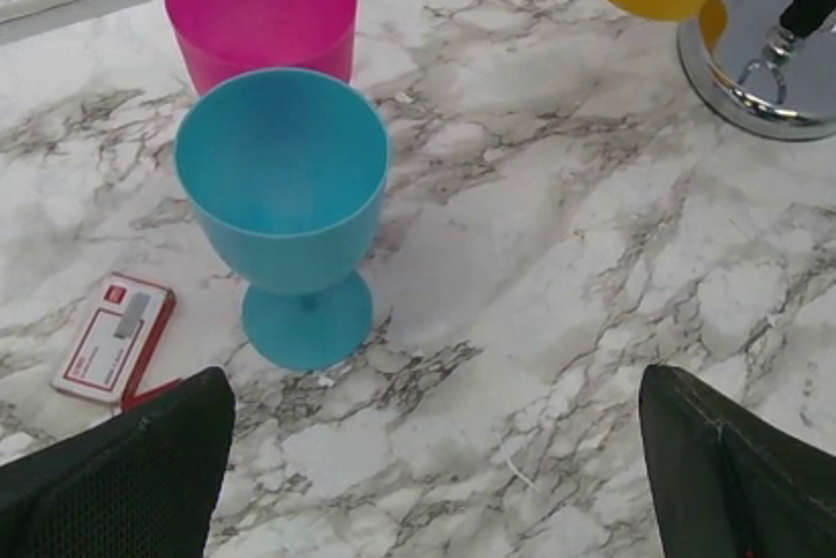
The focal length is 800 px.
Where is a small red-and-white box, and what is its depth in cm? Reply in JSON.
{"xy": [116, 337], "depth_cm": 43.0}
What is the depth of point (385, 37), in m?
0.560
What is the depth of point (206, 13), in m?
0.375
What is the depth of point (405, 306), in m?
0.475
